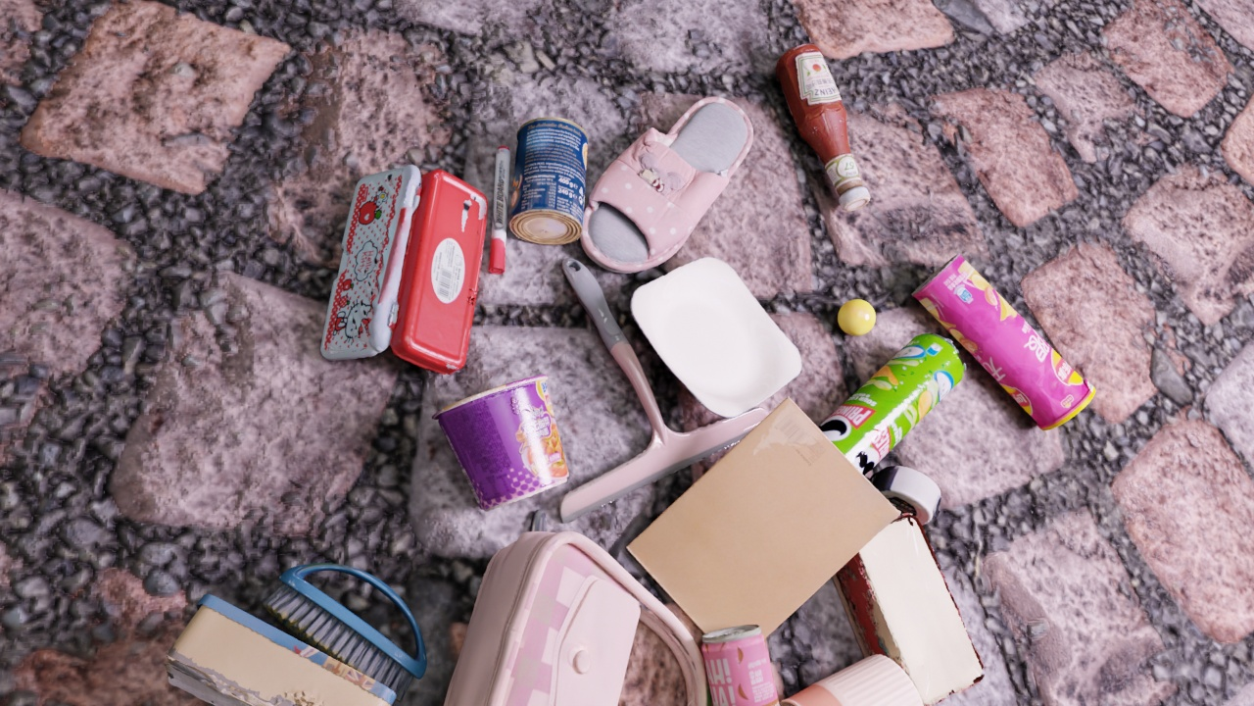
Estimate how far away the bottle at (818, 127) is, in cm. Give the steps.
Edge pixels: (794, 47), (857, 210)
True size across the line of sight ≈ 20.5 cm
Apparent size = √((857 - 794)² + (210 - 47)²) = 175 px
Focal length ≈ 900 px
Distance = focal length × true size / apparent size = 900 × 20.5 / 175 = 105.4 cm
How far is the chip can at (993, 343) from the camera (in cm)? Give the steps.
Edge pixels: (935, 274), (1076, 416)
True size across the line of sight ≈ 22.3 cm
Apparent size = √((1076 - 935)² + (416 - 274)²) = 200 px
Distance = focal length × true size / apparent size = 900 × 22.3 / 200 = 100.3 cm
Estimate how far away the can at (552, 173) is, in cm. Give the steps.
Edge pixels: (554, 118), (544, 244)
True size across the line of sight ≈ 13.0 cm
Apparent size = √((554 - 544)² + (244 - 118)²) = 126 px
Distance = focal length × true size / apparent size = 900 × 13.0 / 126 = 92.9 cm
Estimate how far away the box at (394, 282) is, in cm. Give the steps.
Edge pixels: (441, 170), (408, 362)
True size across the line of sight ≈ 18.9 cm
Apparent size = √((441 - 408)² + (362 - 170)²) = 195 px
Distance = focal length × true size / apparent size = 900 × 18.9 / 195 = 87.2 cm
